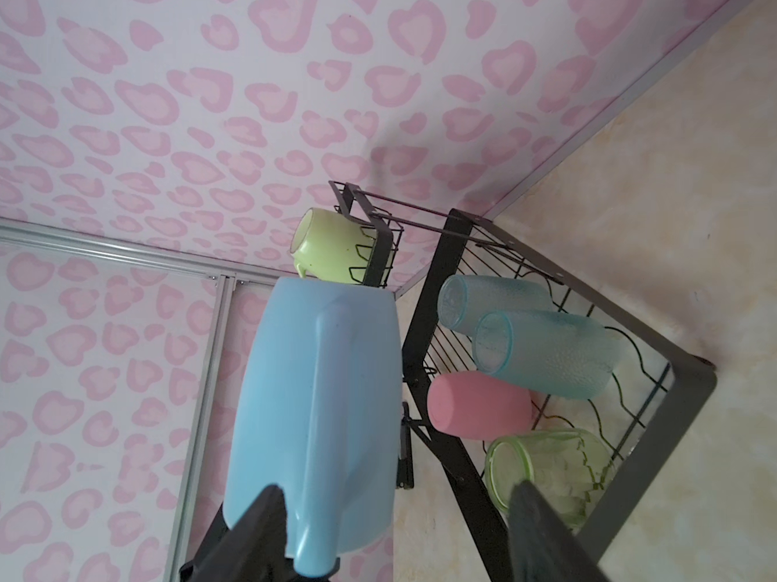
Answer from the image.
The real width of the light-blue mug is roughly 7cm.
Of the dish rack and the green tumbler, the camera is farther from the green tumbler.
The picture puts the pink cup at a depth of 43cm.
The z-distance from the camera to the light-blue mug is 14cm.
